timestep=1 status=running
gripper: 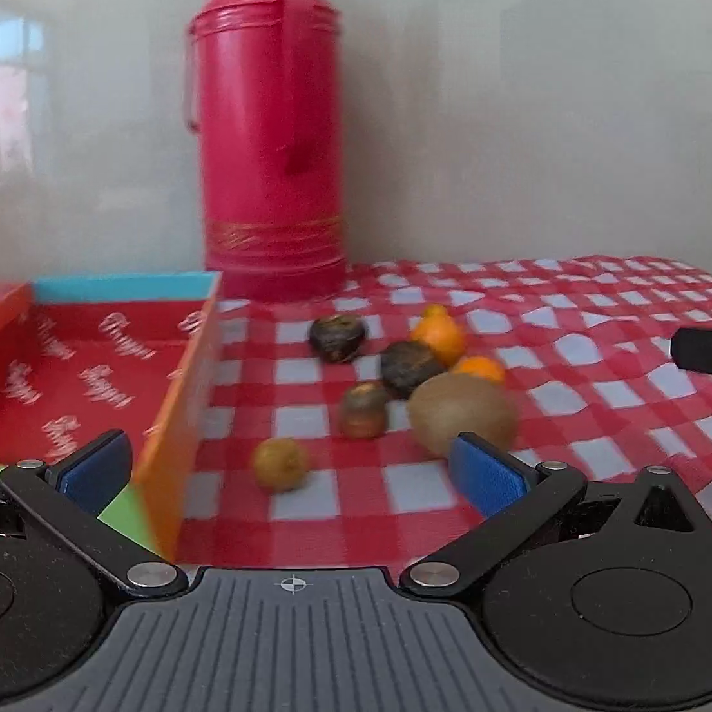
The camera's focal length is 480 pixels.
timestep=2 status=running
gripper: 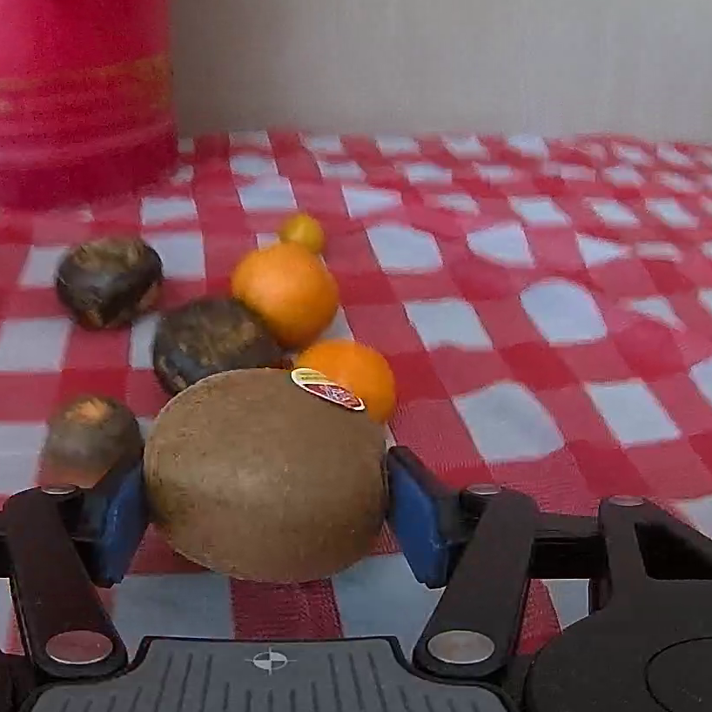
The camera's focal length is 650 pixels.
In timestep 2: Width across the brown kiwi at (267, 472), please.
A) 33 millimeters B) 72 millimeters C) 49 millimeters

C

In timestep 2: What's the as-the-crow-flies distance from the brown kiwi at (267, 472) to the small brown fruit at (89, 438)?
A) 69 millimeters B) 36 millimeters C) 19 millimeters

A

